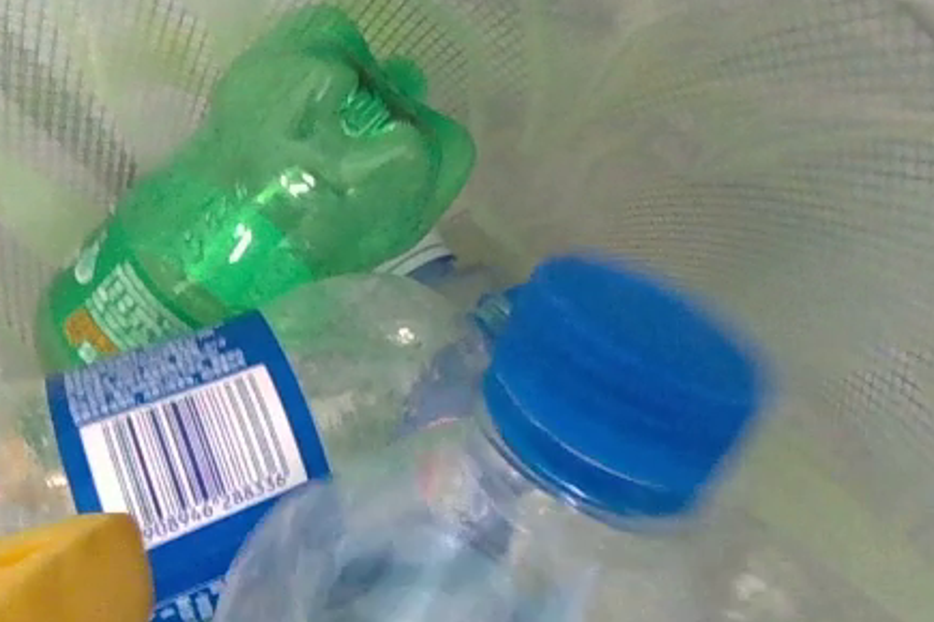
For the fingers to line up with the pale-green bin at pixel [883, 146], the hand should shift 58 mm right.
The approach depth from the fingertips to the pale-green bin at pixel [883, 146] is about 66 mm.
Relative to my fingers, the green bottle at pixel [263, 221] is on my left.
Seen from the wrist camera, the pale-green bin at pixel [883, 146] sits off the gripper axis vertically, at 24 mm up.
